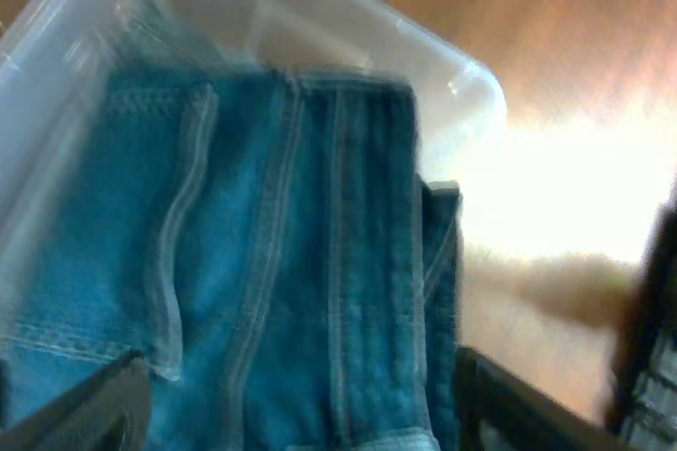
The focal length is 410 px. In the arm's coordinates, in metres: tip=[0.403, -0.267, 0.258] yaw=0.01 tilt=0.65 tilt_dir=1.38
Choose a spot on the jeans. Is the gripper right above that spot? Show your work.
Jeans: at (247, 256)
Where the gripper would land: (265, 331)
Offset right in the picture: about -0.010 m
Offset up in the picture: about 0.037 m
Picture right, in the arm's axes = (cos(yaw), sin(yaw)) = (cos(0.01), sin(0.01)) = (1.000, 0.010)
Picture up, in the arm's axes = (-sin(yaw), cos(yaw)) = (-0.010, 1.000)
Move = offset right * picture right + offset up * picture up = -0.010 * (1.000, 0.010) + 0.037 * (-0.010, 1.000) = (-0.010, 0.037) m
New position = tip + move = (0.403, -0.267) + (-0.010, 0.037) = (0.393, -0.230) m
Length of the move = sqrt((-0.010)^2 + 0.037^2) = 0.038 m
Lined up (within 0.02 m)? 0.038 >= 0.02, so no
